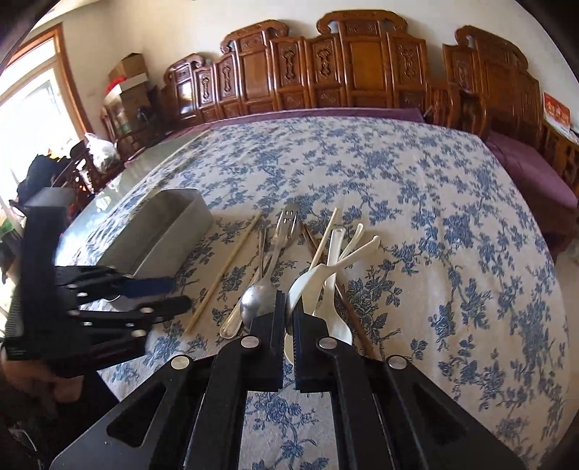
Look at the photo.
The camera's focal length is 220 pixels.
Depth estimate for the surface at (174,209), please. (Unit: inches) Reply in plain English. The camera is separated from the surface at (174,209) by 14.3 inches.
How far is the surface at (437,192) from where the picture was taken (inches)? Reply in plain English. The surface at (437,192) sits 11.2 inches from the camera.
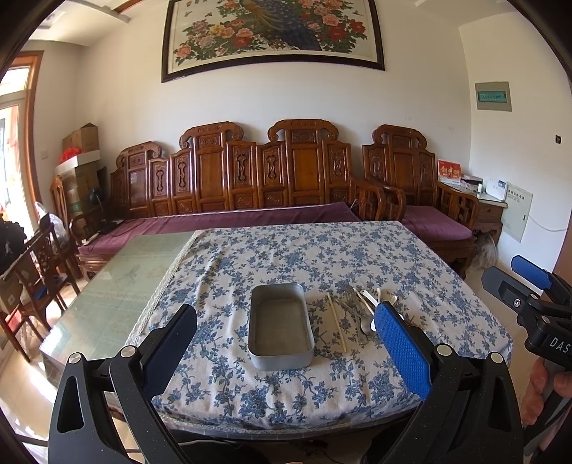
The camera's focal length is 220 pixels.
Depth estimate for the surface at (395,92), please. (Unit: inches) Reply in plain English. The camera is separated from the surface at (395,92) by 52.1 inches.
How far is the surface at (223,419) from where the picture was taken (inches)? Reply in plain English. The surface at (223,419) sits 10.9 inches from the camera.
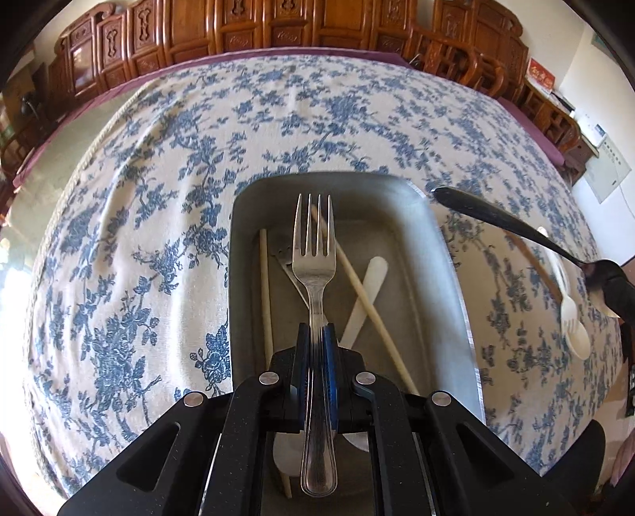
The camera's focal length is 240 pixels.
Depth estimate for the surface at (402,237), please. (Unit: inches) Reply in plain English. The camera is separated from the surface at (402,237) by 7.1 inches.
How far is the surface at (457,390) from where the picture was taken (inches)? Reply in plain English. The surface at (457,390) sits 4.5 inches from the camera.
